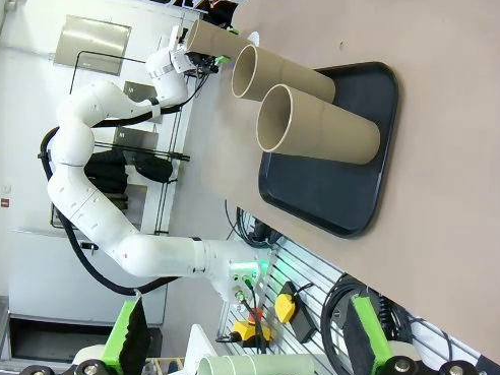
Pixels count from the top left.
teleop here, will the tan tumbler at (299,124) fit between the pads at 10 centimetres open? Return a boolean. true
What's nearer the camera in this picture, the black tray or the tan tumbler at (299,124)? the tan tumbler
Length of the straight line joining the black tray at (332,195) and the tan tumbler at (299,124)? 19.4 centimetres
